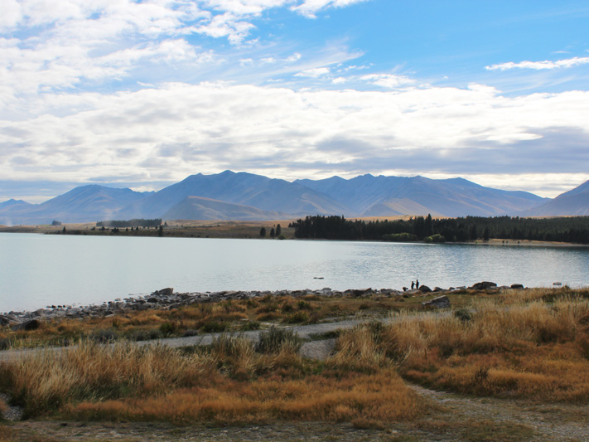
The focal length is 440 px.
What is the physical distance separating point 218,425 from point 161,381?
244 centimetres

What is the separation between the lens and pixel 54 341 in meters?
15.4

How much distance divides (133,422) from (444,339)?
980 centimetres

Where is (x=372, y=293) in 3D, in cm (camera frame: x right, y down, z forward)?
(624, 583, 3581)

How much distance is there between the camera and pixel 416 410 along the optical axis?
8631 millimetres

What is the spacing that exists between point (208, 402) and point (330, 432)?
2.49m

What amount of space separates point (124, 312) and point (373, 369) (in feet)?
65.4

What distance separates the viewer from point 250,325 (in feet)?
58.6

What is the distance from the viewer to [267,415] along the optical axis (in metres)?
8.37

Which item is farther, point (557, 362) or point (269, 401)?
point (557, 362)

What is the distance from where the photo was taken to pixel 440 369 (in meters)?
11.5

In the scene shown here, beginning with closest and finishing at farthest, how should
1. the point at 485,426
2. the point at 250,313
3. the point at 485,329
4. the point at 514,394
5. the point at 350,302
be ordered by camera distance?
the point at 485,426 → the point at 514,394 → the point at 485,329 → the point at 250,313 → the point at 350,302

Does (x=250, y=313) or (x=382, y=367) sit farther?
(x=250, y=313)

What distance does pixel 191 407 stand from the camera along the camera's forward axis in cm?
845

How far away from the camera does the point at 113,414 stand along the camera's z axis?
8.30m

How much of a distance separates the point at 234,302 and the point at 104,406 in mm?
18846

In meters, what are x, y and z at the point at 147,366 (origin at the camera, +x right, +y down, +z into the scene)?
(-3.37, 3.32, 10.08)

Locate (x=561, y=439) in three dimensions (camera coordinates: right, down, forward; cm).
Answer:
(435, 356, 733)

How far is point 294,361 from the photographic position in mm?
11842

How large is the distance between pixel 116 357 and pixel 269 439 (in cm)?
502

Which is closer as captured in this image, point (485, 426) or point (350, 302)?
point (485, 426)

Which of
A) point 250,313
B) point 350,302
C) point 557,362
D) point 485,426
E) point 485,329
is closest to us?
point 485,426

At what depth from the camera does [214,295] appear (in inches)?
1369
